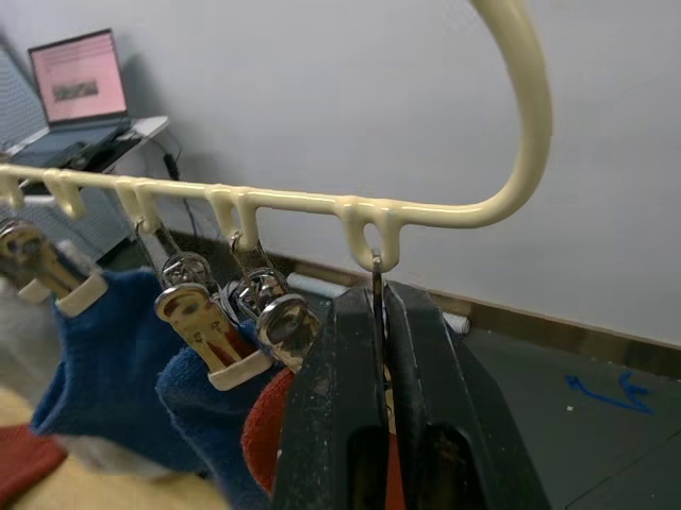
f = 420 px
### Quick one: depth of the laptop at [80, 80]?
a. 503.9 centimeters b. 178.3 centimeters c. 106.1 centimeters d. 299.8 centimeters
c.

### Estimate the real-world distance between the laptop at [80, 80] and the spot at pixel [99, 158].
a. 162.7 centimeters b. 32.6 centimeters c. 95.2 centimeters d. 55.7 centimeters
b.

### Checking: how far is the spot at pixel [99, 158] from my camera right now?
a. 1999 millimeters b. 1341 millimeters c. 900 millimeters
c.

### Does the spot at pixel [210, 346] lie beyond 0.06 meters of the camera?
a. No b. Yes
b.

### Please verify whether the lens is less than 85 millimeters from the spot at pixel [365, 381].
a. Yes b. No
a.

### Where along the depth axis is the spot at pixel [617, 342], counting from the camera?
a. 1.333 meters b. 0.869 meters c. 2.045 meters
b.

